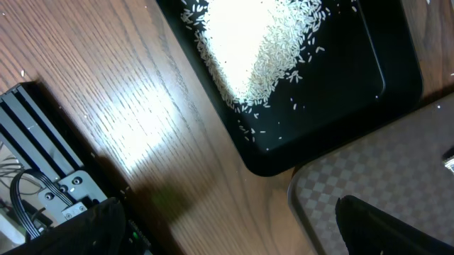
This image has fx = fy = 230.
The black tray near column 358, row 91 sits 9 in from the gripper's fingertips.
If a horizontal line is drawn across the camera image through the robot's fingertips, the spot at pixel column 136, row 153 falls above it.
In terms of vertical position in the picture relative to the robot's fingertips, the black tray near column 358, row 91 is further up.
